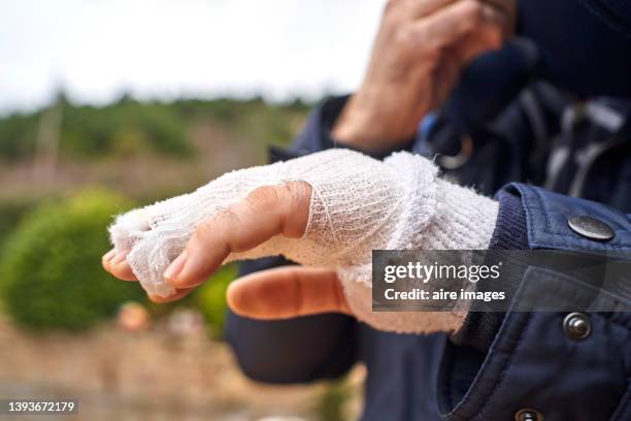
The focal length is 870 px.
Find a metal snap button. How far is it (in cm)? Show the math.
Location: (591, 228)
Edges: (567, 220), (615, 235)
Size in the image = sqrt((615 - 567)^2 + (235 - 220)^2) = 50 px
Actual size ≈ 2.0 cm
Distance = focal length * actual size / size in the image = 870 * 2.0 / 50 = 34.8 cm
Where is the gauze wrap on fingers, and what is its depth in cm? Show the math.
Location: (332, 223)
Edges: (109, 229), (496, 217)
Size in the image = sqrt((496 - 109)^2 + (229 - 217)^2) = 387 px
Actual size ≈ 15.4 cm
Distance = focal length * actual size / size in the image = 870 * 15.4 / 387 = 34.6 cm
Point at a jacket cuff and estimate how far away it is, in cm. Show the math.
Location: (501, 239)
Edges: (474, 347), (518, 196)
Size in the image = sqrt((518 - 474)^2 + (347 - 196)^2) = 157 px
Actual size ≈ 6.2 cm
Distance = focal length * actual size / size in the image = 870 * 6.2 / 157 = 34.4 cm
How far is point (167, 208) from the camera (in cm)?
33.1
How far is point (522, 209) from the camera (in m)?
0.352
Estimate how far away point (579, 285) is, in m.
0.337
